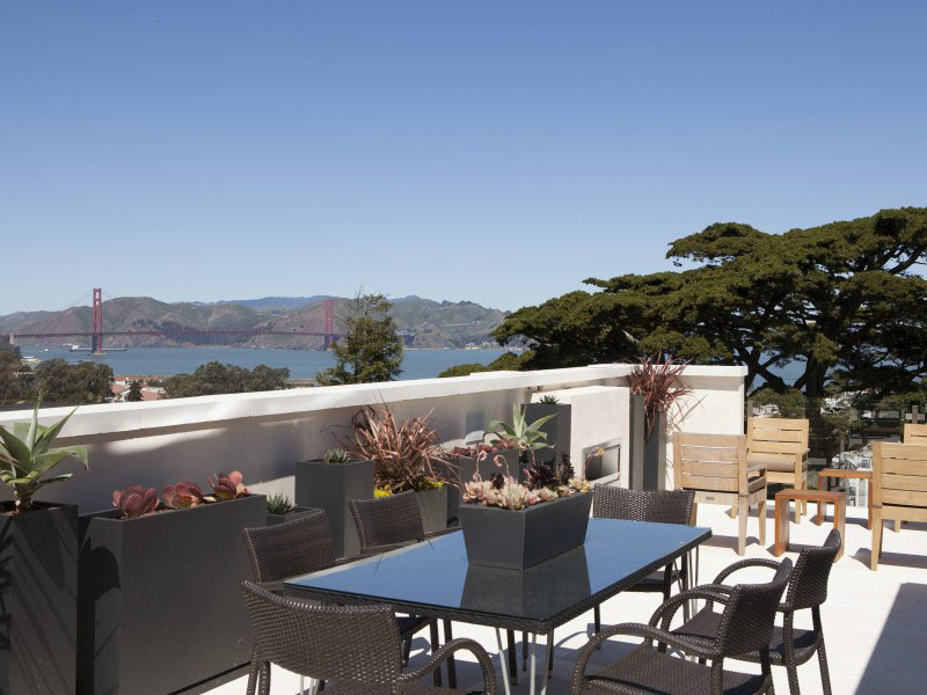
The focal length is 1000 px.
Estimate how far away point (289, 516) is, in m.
4.23
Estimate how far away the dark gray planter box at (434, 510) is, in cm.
543.0
